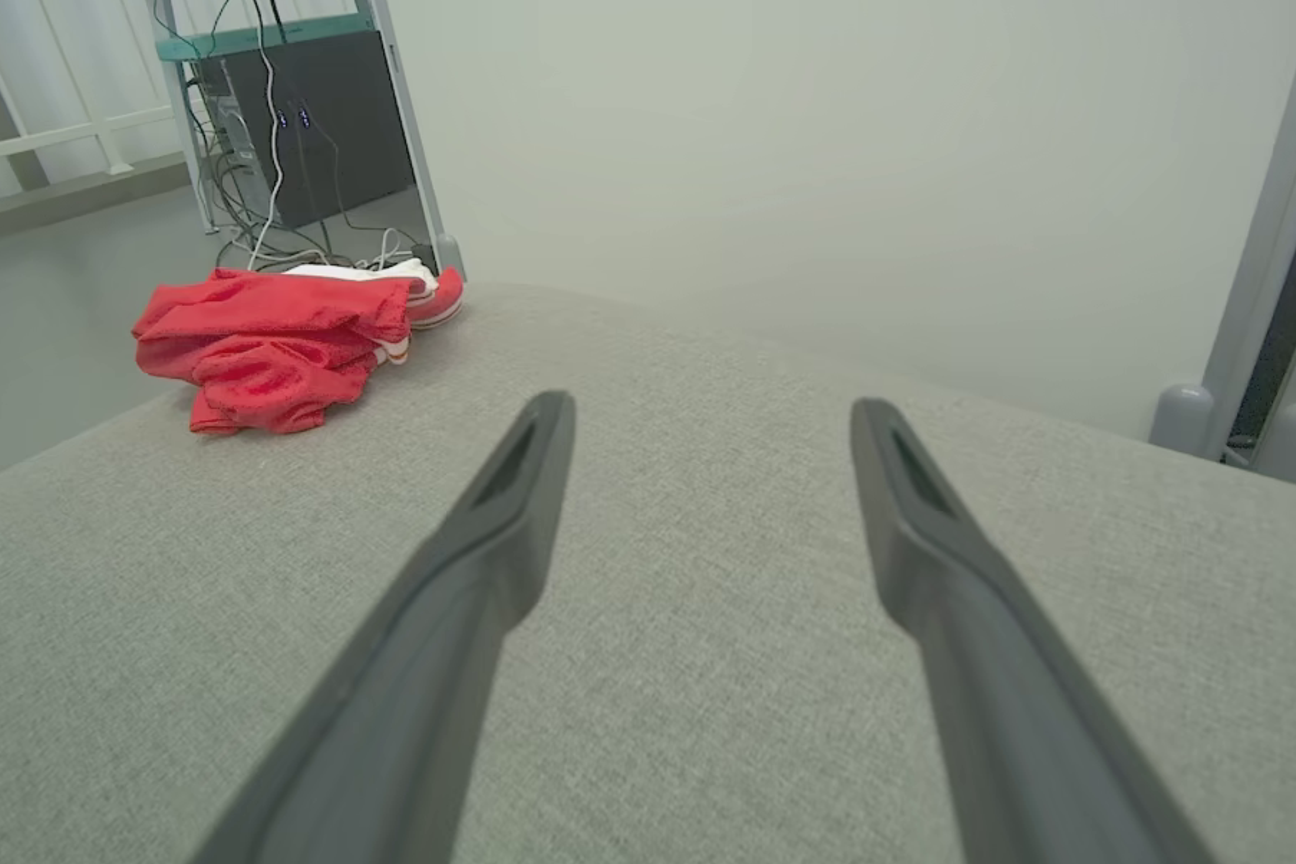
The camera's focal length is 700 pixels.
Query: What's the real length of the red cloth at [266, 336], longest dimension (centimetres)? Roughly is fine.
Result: about 14 cm
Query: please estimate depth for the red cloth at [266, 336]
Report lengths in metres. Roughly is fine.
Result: about 0.38 m
